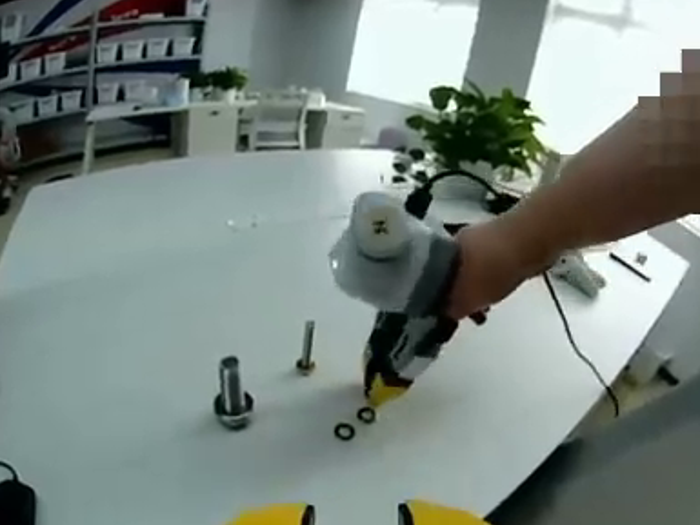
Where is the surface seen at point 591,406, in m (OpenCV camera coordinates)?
(0.312, 0.169, 0.395)

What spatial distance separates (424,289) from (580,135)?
9.016 feet

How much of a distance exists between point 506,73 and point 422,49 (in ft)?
4.40

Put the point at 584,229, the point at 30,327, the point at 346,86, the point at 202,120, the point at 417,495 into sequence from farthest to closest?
the point at 346,86
the point at 202,120
the point at 30,327
the point at 417,495
the point at 584,229

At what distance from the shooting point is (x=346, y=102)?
4699 millimetres

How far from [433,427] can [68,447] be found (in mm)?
351

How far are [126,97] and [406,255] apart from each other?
620.3cm

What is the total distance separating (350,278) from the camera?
256 mm

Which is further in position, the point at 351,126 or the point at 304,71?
the point at 304,71

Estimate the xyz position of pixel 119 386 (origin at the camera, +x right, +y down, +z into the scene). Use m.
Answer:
(-0.234, 0.114, 0.321)

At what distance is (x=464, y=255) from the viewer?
0.871ft

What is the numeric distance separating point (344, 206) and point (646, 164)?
2.281 feet

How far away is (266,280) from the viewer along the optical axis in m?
0.53

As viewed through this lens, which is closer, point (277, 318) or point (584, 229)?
point (584, 229)

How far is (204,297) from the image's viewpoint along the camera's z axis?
0.48 meters

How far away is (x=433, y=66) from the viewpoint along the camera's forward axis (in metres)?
3.54

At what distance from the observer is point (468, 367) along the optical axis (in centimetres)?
42.9

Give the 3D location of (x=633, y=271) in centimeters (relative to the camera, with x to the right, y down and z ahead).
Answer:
(84.5, -1.5, 92.4)

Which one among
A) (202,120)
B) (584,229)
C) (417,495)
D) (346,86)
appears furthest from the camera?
(346,86)

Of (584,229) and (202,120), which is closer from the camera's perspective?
(584,229)

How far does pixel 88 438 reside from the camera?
0.26m

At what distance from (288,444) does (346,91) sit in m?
5.00

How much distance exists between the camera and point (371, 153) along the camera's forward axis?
4.744ft
